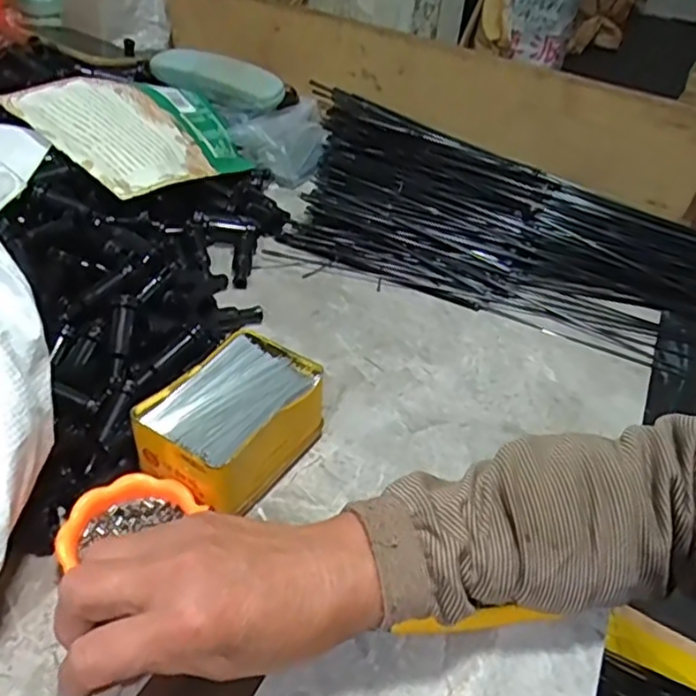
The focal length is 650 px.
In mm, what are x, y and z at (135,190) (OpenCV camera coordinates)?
(-190, -141, 588)

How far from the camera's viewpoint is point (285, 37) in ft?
2.854

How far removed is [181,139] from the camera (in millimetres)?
689

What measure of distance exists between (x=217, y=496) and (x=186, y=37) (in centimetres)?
75.3

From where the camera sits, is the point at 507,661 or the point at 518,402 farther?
the point at 518,402

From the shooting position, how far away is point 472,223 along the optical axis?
0.674 metres

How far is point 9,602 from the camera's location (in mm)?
364

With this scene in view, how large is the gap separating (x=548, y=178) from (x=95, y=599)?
0.624 metres

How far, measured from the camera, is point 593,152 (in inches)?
31.31

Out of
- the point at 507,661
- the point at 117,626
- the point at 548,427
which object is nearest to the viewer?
the point at 117,626

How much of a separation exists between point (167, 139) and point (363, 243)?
22.6 centimetres

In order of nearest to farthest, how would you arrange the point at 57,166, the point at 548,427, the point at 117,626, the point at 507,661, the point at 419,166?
the point at 117,626 < the point at 507,661 < the point at 548,427 < the point at 57,166 < the point at 419,166

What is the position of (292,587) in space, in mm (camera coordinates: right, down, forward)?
(-24, 106, 292)

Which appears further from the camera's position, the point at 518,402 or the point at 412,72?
the point at 412,72

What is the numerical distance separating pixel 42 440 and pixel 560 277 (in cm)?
48.4

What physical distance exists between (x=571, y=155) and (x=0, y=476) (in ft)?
2.409

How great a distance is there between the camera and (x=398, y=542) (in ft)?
1.021

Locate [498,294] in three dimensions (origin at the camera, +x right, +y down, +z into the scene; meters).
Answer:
(0.144, -0.051, 0.623)

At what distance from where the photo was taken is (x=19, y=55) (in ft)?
2.564

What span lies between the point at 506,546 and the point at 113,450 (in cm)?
24.7

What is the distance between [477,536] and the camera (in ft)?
1.045

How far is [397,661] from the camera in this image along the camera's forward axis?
13.90 inches

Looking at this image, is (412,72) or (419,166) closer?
(419,166)
